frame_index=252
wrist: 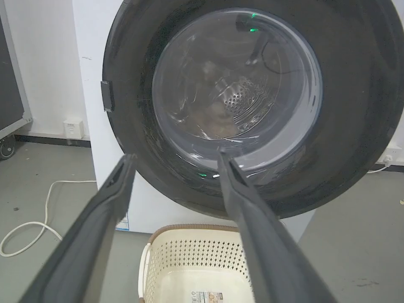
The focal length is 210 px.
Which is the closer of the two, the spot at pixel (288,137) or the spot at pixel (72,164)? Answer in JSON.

{"result": "spot at pixel (288,137)"}

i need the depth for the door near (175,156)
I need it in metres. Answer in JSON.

{"result_m": 0.488}

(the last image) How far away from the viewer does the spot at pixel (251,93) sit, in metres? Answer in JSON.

{"result_m": 0.478}

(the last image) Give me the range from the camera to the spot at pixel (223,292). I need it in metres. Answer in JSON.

{"result_m": 0.553}

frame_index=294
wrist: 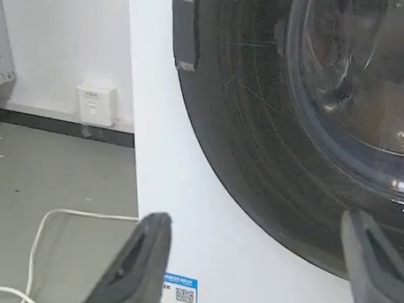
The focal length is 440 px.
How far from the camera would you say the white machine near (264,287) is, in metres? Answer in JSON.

{"result_m": 0.544}

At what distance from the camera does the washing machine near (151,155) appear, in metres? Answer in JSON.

{"result_m": 0.507}

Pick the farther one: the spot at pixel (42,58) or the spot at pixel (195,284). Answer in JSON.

{"result": "spot at pixel (42,58)"}

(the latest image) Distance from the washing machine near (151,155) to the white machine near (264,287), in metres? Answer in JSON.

{"result_m": 0.223}

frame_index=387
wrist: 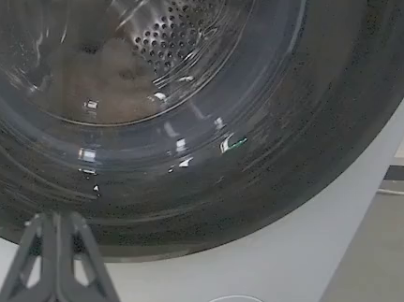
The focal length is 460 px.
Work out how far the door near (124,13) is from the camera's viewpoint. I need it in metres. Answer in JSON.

{"result_m": 0.461}

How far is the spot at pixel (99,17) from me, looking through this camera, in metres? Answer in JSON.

{"result_m": 0.456}

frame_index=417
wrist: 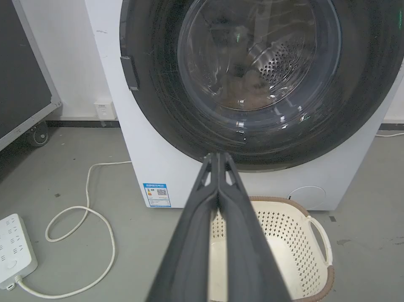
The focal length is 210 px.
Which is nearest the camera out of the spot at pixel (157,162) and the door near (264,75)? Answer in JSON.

{"result": "door near (264,75)"}

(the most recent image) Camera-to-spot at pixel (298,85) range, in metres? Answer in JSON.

{"result_m": 0.436}

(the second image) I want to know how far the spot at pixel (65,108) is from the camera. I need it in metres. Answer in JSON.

{"result_m": 1.244}

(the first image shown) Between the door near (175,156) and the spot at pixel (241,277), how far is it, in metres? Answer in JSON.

{"result_m": 0.390}

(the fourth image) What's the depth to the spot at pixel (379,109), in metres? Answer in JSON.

{"result_m": 0.408}

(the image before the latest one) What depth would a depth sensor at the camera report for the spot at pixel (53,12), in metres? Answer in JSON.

{"result_m": 0.438}

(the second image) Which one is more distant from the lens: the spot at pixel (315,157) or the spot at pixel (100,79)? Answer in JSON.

{"result": "spot at pixel (100,79)"}

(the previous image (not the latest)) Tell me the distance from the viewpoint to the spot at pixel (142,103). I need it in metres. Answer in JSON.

{"result_m": 0.508}

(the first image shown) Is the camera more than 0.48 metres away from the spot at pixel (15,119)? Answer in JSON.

{"result": true}

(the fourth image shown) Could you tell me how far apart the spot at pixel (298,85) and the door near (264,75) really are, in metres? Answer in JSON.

{"result_m": 0.079}

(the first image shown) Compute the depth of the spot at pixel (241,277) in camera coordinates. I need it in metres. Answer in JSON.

{"result_m": 0.583}

